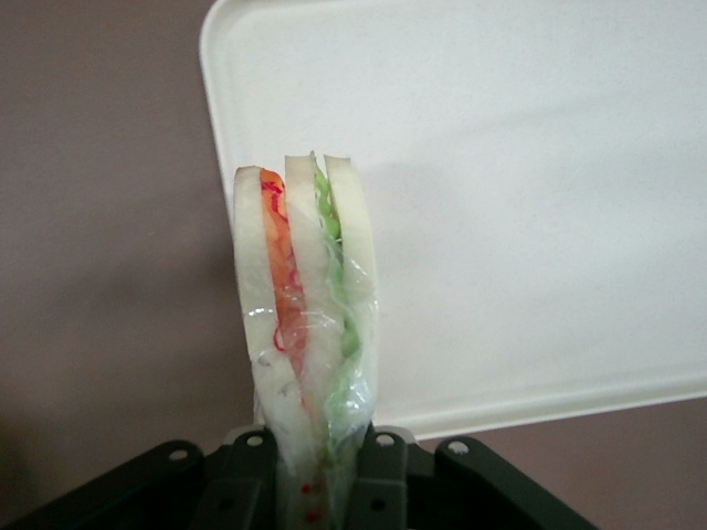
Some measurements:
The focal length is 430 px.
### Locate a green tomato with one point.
I don't see a green tomato.

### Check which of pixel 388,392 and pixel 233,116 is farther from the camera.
Pixel 388,392 is more distant.

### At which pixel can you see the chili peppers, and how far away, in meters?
I can't see the chili peppers here.

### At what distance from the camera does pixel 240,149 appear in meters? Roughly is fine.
Somewhere near 0.24 m.

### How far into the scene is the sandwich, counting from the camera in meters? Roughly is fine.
Around 0.13 m.

